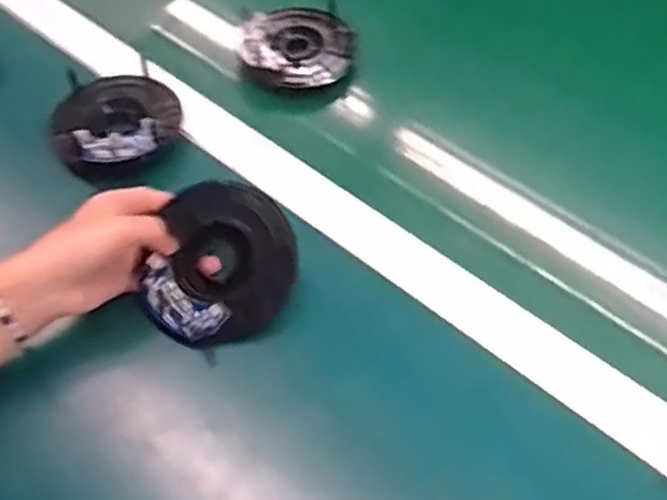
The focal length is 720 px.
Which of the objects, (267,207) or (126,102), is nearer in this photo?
(267,207)

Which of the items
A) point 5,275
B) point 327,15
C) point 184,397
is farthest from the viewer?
point 327,15

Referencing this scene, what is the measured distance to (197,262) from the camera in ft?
1.563

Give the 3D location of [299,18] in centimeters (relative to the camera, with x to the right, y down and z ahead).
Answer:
(-3.0, -20.4, 63.1)

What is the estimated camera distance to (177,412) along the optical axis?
43.4 cm

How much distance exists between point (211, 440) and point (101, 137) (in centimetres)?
24.7

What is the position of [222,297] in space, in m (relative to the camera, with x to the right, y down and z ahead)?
(-0.072, 0.030, 0.457)

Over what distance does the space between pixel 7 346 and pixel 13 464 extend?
6.9 centimetres

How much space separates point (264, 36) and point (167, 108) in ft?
0.398

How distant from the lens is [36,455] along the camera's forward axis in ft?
1.346

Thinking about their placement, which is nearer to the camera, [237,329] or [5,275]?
[5,275]

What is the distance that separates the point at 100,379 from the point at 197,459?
0.269 feet

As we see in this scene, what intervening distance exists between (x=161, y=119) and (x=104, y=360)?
7.95 inches

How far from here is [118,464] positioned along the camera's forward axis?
0.414 meters

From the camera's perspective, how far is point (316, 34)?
0.623 meters

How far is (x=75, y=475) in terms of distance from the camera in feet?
1.339

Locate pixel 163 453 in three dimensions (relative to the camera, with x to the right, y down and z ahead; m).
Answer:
(-0.101, 0.121, 0.420)

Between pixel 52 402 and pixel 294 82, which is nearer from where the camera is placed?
pixel 52 402

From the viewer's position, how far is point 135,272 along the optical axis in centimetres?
45.2

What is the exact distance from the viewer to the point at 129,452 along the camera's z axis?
418 mm

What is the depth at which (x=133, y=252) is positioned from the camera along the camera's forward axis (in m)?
0.440

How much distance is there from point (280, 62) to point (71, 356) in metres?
0.301

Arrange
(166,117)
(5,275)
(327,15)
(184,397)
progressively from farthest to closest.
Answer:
1. (327,15)
2. (166,117)
3. (184,397)
4. (5,275)
